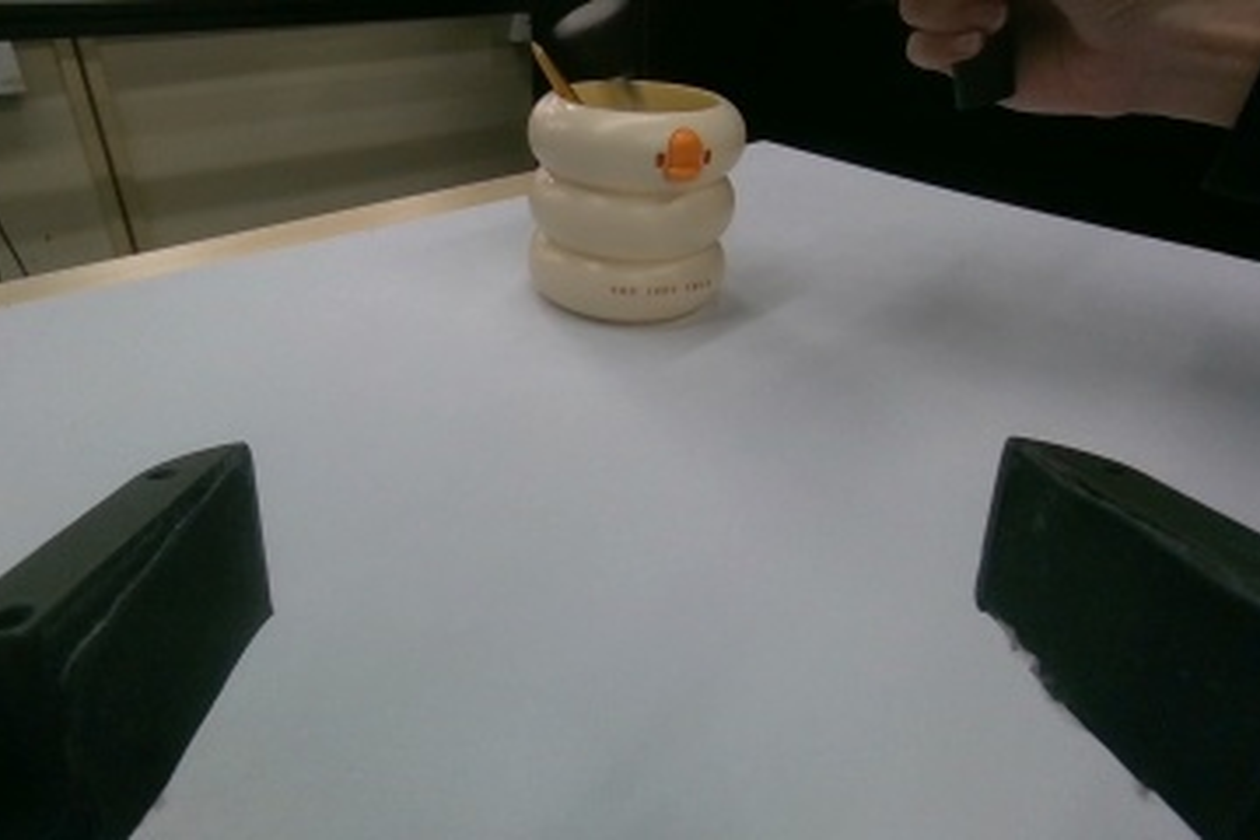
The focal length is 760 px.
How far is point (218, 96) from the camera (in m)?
1.422
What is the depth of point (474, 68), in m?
1.740
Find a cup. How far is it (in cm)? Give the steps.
Position in the image: (635, 197)
Edge pixels: (538, 177), (731, 207)
Span in the image = √((731 - 538)² + (207 - 177)²) = 195 px
True span ≈ 9.3 cm
Distance = focal length × true span / span in the image = 760 × 9.3 / 195 = 36.2 cm
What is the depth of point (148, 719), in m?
0.070
